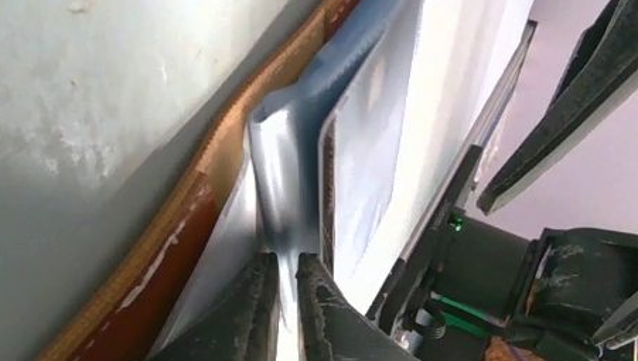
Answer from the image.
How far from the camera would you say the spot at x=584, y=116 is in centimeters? Roughly 14.5 cm
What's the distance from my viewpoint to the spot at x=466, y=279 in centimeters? Roughly 43.3 cm
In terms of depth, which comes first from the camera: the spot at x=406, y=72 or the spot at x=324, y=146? The spot at x=324, y=146
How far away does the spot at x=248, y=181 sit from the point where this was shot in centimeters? Roughly 11.2 cm
